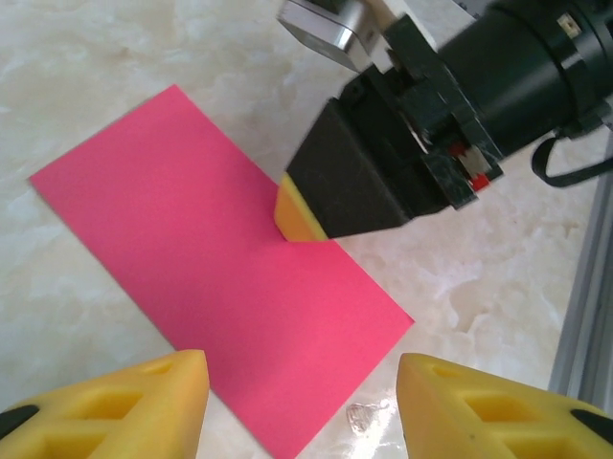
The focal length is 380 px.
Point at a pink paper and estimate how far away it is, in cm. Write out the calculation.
Position in the image: (158, 193)
Endpoints: (95, 136), (349, 395)
Span in the image = √((349 - 95)² + (395 - 136)²) = 363 px
Physical span ≈ 20.4 cm
Depth = focal length × physical span / span in the image = 380 × 20.4 / 363 = 21.4 cm
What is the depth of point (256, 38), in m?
0.302
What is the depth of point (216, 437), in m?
0.172
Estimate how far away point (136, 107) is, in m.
0.235
